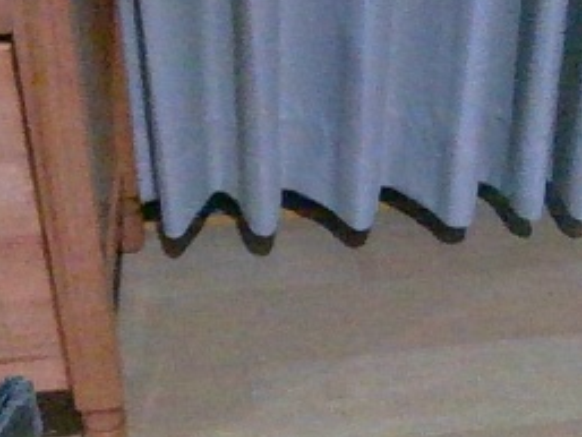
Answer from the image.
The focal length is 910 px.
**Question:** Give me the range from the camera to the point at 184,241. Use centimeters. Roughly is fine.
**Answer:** 122 centimeters.

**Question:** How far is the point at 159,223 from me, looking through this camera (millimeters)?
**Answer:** 1188 millimeters.

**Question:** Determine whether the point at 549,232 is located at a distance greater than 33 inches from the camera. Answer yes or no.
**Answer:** Yes.

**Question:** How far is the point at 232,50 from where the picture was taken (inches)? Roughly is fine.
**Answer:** 38 inches.

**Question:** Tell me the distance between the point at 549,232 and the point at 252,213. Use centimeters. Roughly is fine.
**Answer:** 43 centimeters.

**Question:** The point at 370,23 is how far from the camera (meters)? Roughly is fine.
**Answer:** 0.92 meters.

